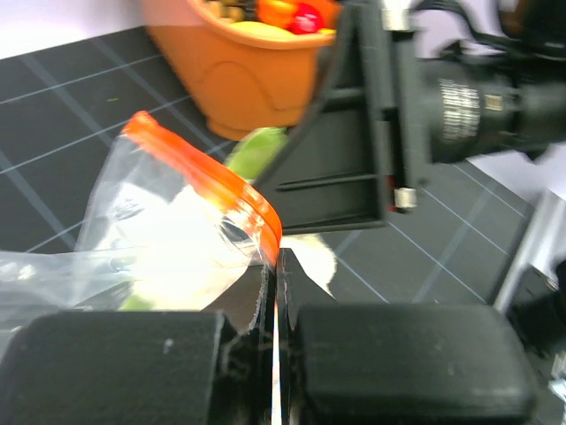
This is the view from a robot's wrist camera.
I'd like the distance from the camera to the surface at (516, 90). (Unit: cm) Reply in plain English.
The camera sees the surface at (516, 90) at a depth of 17.2 centimetres.
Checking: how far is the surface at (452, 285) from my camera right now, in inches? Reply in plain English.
The distance from the camera to the surface at (452, 285) is 17.5 inches.
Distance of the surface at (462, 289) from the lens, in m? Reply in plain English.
The depth of the surface at (462, 289) is 0.444 metres.
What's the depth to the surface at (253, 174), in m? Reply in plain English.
The surface at (253, 174) is at a depth of 0.180 metres.
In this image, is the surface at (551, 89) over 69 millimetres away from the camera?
Yes.
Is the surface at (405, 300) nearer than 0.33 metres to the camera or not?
No.
